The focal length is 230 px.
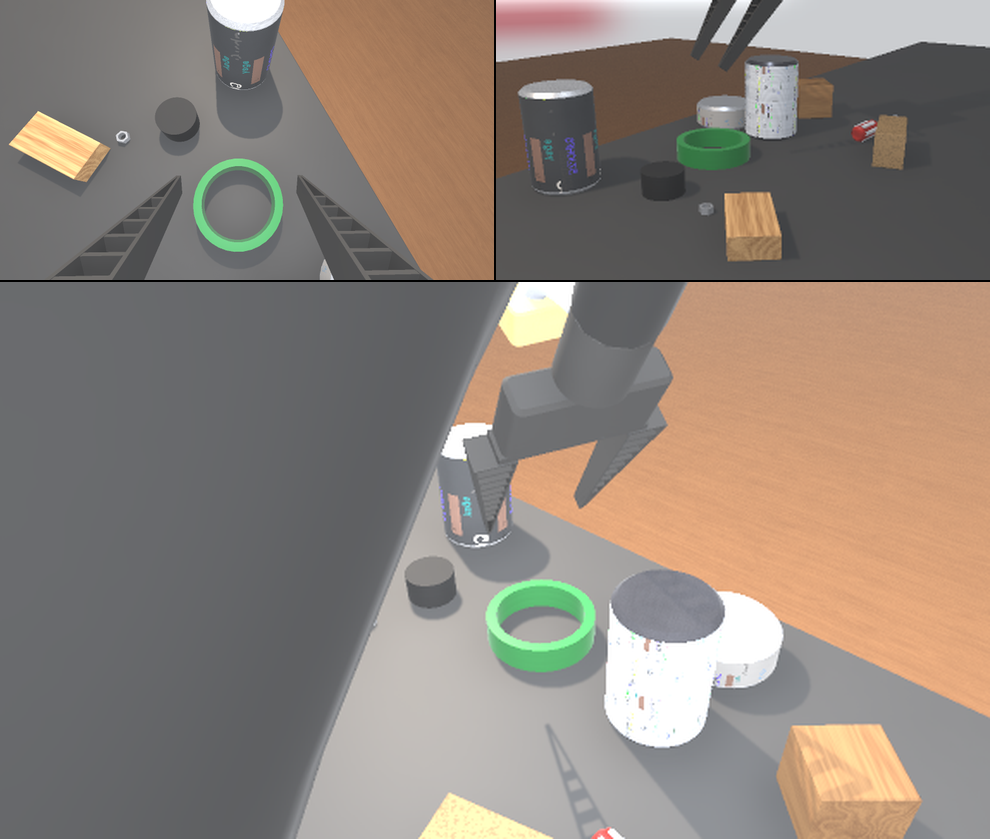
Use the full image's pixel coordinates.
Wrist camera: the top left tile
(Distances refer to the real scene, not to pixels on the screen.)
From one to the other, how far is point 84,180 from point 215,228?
15.5 cm

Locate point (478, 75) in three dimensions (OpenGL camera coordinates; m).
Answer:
(1.135, 0.315, -1.098)

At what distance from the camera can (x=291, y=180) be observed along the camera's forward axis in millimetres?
268

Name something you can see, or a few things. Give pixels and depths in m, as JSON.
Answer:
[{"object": "block", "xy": [60, 147], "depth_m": 0.243}, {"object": "nut", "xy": [121, 135], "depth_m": 0.272}, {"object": "can", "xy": [244, 33], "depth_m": 0.204}, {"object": "cap", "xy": [177, 119], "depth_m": 0.257}]

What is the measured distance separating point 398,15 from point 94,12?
1.418 m

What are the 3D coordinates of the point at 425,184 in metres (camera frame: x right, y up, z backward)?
(0.724, -0.179, -0.914)

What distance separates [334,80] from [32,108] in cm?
104.7

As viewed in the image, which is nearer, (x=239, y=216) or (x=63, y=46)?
(x=239, y=216)

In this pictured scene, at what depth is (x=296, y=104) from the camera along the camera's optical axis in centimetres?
30.0

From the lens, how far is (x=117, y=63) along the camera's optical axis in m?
0.306

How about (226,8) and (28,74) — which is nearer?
(226,8)

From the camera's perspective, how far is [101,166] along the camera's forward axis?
0.860 feet

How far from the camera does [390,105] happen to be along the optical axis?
1.019 metres

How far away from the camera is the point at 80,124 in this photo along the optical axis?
277mm

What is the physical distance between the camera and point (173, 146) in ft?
0.899

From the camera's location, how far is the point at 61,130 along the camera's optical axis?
250 mm

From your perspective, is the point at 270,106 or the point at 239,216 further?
the point at 270,106

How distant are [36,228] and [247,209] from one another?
8.76 inches
